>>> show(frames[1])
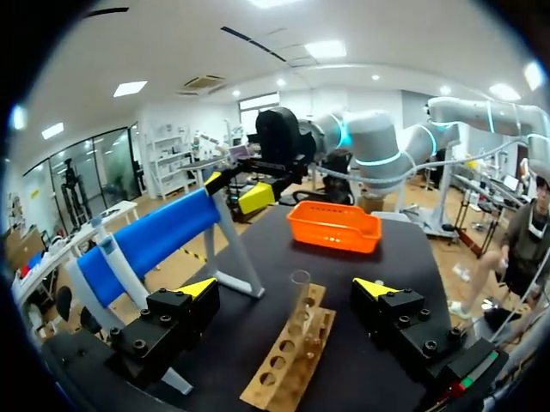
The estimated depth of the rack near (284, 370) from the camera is 17.5 cm.
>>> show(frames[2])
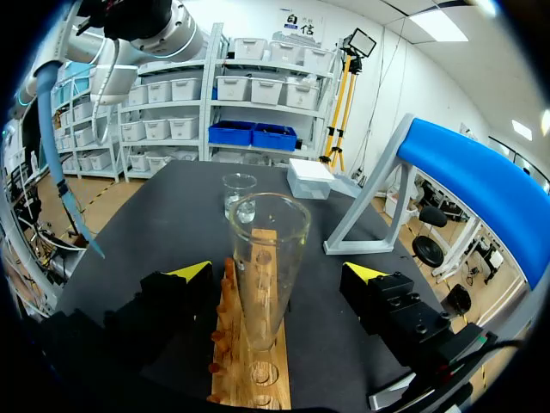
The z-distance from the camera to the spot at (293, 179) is 47.5 cm.
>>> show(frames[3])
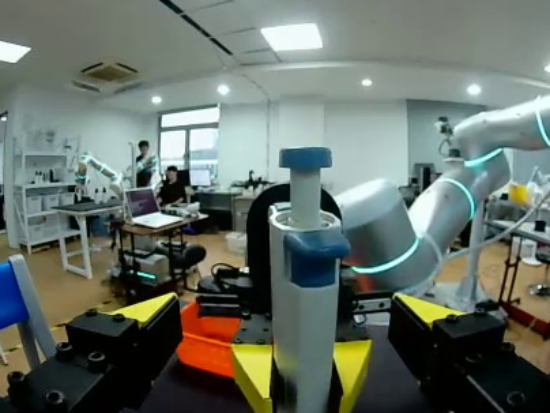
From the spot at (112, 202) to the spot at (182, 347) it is 323.8 cm.
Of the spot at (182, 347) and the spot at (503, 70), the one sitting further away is the spot at (503, 70).
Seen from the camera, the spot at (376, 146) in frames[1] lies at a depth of 29.3 cm.
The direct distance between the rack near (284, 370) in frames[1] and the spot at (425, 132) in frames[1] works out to 56.6 cm.
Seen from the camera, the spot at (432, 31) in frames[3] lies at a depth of 232.2 cm.
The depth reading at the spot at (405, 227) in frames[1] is 61.5 cm.
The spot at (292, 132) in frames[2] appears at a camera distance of 187.3 cm.
